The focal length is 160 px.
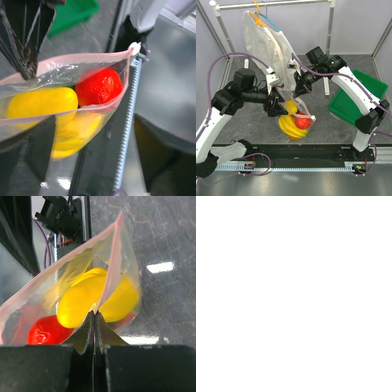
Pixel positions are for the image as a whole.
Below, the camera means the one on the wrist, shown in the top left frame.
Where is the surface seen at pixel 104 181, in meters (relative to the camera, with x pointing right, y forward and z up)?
(0.021, 0.457, -0.240)

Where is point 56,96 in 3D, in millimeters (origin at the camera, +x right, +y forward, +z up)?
(-54, 205, 2)

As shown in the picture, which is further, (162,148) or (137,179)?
(137,179)

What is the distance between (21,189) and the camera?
0.080 metres

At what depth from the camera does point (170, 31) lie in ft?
2.345

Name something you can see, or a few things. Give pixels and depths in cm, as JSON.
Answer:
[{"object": "bag", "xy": [45, 73], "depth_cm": 18.9}]

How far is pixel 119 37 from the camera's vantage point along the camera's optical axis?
23.06 inches

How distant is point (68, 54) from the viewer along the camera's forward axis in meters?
0.521

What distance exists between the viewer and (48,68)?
18.8 cm

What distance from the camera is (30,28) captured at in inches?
5.83

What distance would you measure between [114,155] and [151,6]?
416mm

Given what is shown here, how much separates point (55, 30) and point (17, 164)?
46.8 centimetres

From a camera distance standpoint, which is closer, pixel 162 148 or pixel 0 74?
pixel 162 148

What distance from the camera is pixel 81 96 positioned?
0.771 feet

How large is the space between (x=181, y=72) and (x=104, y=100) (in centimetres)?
57.2

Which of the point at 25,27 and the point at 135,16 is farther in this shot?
the point at 135,16

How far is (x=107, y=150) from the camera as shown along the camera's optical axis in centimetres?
48.3

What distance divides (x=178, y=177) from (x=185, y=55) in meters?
0.765
